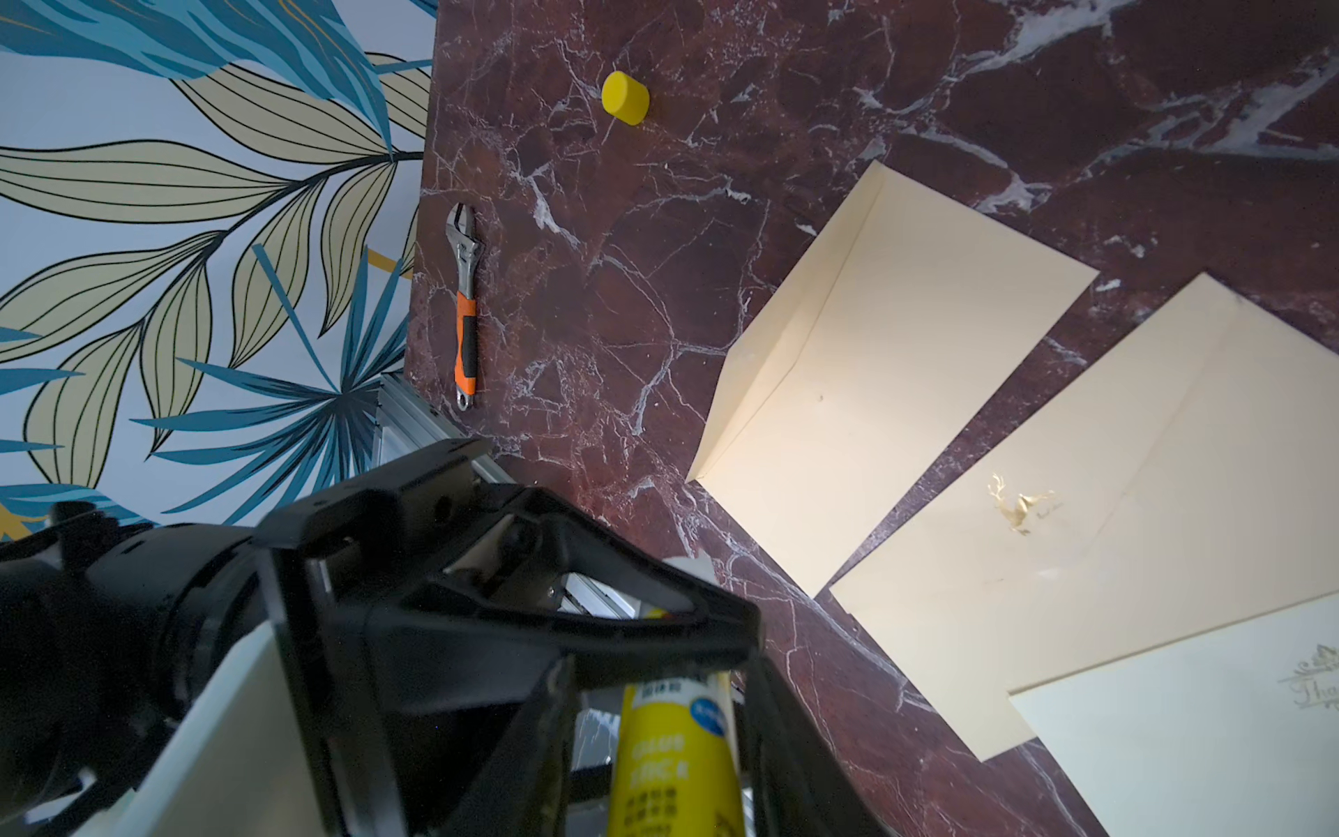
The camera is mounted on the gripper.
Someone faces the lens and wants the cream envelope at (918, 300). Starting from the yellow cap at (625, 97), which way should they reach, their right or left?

left

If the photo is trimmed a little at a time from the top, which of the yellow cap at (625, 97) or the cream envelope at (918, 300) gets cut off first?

the yellow cap

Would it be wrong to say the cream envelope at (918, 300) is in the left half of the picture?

yes

